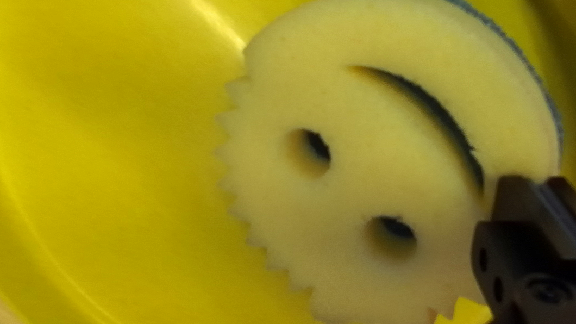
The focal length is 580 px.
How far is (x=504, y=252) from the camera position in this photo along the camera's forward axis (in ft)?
0.42

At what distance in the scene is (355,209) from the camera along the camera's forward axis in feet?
0.56

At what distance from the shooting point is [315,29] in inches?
6.00

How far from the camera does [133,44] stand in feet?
0.71

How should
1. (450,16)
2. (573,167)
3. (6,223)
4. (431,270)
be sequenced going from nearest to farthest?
(450,16) < (431,270) < (573,167) < (6,223)

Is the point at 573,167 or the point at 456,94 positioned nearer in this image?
the point at 456,94

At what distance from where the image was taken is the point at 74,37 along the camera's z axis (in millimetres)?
219

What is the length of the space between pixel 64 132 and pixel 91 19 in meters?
0.05

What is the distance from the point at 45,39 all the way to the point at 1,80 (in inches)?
1.09

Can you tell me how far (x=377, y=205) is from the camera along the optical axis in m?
0.17

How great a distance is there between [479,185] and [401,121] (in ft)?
0.09

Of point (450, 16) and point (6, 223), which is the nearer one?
point (450, 16)

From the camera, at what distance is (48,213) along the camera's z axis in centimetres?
25.3

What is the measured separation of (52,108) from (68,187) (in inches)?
1.34

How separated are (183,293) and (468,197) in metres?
0.15

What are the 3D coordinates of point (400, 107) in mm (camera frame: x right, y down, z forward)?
(29, -14, 152)

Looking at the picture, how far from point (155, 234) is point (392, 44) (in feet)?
0.47

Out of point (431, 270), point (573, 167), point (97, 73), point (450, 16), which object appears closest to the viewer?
point (450, 16)

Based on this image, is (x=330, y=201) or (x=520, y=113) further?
(x=330, y=201)

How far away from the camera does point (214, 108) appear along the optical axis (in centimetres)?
21.9

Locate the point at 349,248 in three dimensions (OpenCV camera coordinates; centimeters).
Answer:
(1.9, 2.7, 17.7)

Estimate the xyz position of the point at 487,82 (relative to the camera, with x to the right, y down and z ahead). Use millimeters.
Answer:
(48, -19, 140)

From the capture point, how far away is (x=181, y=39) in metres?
0.21
